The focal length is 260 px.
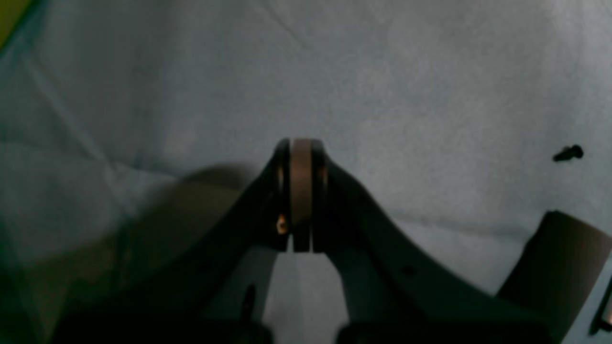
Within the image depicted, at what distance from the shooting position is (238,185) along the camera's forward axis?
0.485 feet

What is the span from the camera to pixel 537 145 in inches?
6.54

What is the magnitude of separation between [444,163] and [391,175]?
0.035m

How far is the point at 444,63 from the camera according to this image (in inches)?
6.24

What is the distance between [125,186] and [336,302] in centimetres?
13.7

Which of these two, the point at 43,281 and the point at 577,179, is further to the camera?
the point at 577,179

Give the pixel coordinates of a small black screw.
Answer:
[569, 153]

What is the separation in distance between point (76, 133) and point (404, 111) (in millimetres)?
182

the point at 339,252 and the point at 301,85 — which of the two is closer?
the point at 339,252

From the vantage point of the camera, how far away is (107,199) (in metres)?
0.141

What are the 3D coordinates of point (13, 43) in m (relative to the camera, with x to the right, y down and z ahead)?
(-0.152, -0.067, 0.132)

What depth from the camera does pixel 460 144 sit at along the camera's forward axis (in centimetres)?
16.1

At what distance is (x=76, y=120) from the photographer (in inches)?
5.40

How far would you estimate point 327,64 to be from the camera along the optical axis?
152 millimetres

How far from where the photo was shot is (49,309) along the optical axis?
5.45 inches

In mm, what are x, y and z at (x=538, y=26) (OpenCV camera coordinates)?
(146, -91, 162)

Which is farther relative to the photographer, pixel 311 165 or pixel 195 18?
pixel 195 18

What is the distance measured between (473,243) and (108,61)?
236mm
